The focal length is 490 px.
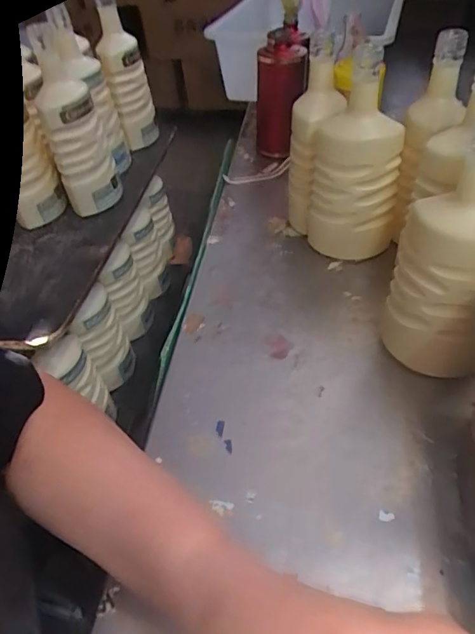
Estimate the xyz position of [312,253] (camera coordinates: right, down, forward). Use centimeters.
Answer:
(10.3, -8.8, 67.5)

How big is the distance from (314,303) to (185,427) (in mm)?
244

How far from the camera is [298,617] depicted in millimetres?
223

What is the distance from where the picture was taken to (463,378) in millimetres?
500

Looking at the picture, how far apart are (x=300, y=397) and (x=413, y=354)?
0.417 feet

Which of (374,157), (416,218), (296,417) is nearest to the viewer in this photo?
(416,218)

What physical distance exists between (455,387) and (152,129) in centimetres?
63.6

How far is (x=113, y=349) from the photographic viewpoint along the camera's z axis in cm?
80.2

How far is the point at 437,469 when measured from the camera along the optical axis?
0.448m

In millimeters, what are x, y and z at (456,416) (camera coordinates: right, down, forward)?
(216, 98, 482)

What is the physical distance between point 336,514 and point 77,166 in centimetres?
53.1

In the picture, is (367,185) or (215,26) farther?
(215,26)

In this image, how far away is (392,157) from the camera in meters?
0.567

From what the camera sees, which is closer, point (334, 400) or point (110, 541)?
point (110, 541)

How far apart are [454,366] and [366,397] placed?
9.4 centimetres

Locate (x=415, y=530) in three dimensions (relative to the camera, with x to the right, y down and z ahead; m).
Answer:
(0.149, 0.178, 0.408)

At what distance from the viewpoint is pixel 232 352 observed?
0.561 meters

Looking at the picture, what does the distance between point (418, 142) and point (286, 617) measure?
1.709 feet

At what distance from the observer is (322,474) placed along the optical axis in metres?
0.446

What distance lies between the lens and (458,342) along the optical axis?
18.73 inches

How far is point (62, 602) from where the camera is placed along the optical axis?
1.240ft

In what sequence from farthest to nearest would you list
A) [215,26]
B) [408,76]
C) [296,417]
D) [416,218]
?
[408,76], [215,26], [296,417], [416,218]
